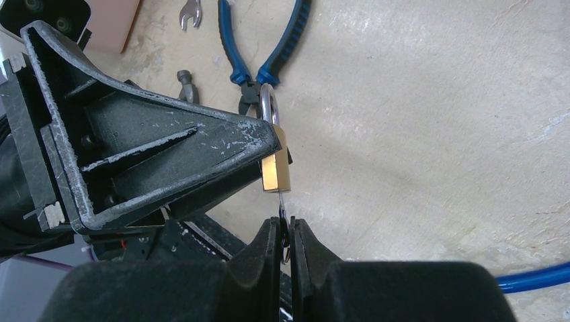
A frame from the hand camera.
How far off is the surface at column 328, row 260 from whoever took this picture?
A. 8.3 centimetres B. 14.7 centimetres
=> A. 8.3 centimetres
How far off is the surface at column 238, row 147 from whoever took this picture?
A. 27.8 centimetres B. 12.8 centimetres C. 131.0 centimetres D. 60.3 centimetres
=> B. 12.8 centimetres
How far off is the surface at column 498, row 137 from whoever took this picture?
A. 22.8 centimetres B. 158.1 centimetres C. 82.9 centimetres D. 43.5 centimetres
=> A. 22.8 centimetres
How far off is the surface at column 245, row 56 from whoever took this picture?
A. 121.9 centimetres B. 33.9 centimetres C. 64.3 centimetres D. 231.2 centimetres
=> B. 33.9 centimetres
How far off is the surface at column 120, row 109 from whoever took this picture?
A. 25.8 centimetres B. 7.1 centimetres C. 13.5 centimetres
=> C. 13.5 centimetres
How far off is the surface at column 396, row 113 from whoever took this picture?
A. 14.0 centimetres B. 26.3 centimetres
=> B. 26.3 centimetres
